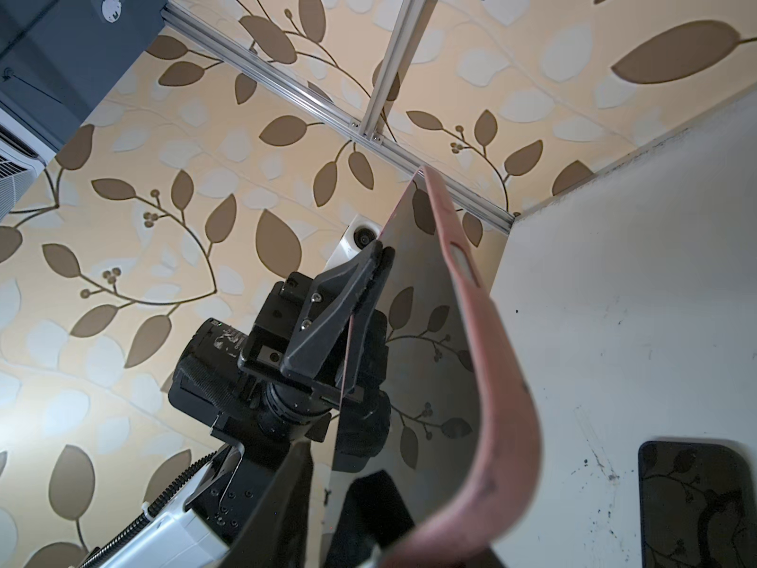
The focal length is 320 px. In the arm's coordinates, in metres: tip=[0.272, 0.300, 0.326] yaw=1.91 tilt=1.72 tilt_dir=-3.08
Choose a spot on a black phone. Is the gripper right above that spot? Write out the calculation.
Black phone: at (699, 517)
Going straight down, the gripper lands: right of the picture
Error right in the picture ~ 0.003 m
Error up in the picture ~ 0.131 m
Picture right, in the arm's axes = (cos(yaw), sin(yaw)) = (cos(1.91), sin(1.91)) = (-0.333, 0.943)
Picture up, in the arm's axes = (-sin(yaw), cos(yaw)) = (-0.943, -0.333)
Move = error right * picture right + error up * picture up = 0.003 * (-0.333, 0.943) + 0.131 * (-0.943, -0.333) = (-0.125, -0.041) m
Target = tip + move = (0.272, 0.300) + (-0.125, -0.041) = (0.147, 0.259) m
Distance to move = sqrt((-0.125)**2 + (-0.041)**2) = 0.132 m
Lined up (within 0.02 m)? 0.132 >= 0.02, so no
